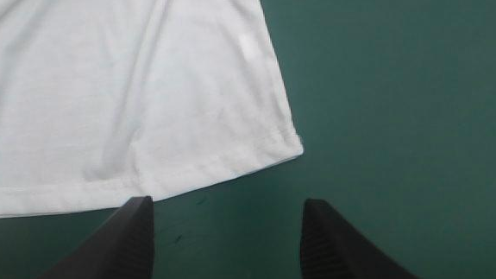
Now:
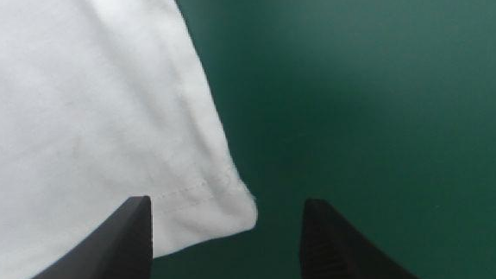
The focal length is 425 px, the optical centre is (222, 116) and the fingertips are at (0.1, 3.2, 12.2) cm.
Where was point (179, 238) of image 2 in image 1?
[265, 161]
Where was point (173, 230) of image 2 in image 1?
[262, 156]
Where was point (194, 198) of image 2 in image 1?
[274, 140]
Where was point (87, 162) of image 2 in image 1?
[224, 121]
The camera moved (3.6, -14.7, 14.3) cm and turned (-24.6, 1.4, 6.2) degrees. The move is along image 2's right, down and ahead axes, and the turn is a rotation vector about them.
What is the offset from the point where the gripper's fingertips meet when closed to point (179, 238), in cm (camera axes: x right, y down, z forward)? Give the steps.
Match in image 1: (265, 161)
Lens distortion: small
Corrected for the turn = (265, 161) rotated by (24.6, -1.4, -6.2) degrees = (251, -31)
Parallax in y = -31 - 238 = -269 px
Pixels from centre = -31 - 116 = -147 px
Depth = (focal length × move down - pixels from centre × move ahead) / parallax = (425 × (-14.7) - (-147) × 14.3) / (-269) = (-6247.5 - (-2102.1)) / (-269) = -4145.4 / (-269) = 15.4 cm
Right of the camera = (x - centre x) × depth / focal length = (179 - 222) × 15.4 / 425 = -1.6 cm
Down from the camera = (y - centre y) × depth / focal length = (238 - 116) × 15.4 / 425 = 4.4 cm
From the fingertips = (right, down, depth) - fingertips = (-1.6, 4.4, 15.4) - (0.1, 3.2, 12.2) = (-1.7, 1.2, 3.2) cm
If I closed now, would that point be between the fingertips? no
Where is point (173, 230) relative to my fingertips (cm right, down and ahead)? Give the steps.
Match in image 1: (262, 156)
Lens distortion: small
Corrected for the turn = (262, 156) rotated by (24.6, -1.4, -6.2) degrees = (247, -36)
Parallax in y = -36 - 230 = -266 px
Pixels from centre = -36 - 116 = -152 px
Depth = (focal length × move down - pixels from centre × move ahead) / parallax = (425 × (-14.7) - (-152) × 14.3) / (-266) = (-6247.5 - (-2173.6)) / (-266) = -4073.9 / (-266) = 15.3 cm
Right of the camera = (x - centre x) × depth / focal length = (173 - 222) × 15.3 / 425 = -1.8 cm
Down from the camera = (y - centre y) × depth / focal length = (230 - 116) × 15.3 / 425 = 4.1 cm
From the fingertips = (right, down, depth) - fingertips = (-1.8, 4.1, 15.3) - (0.1, 3.2, 12.2) = (-1.9, 0.9, 3.1) cm
If I closed now, would that point be between the fingertips? no
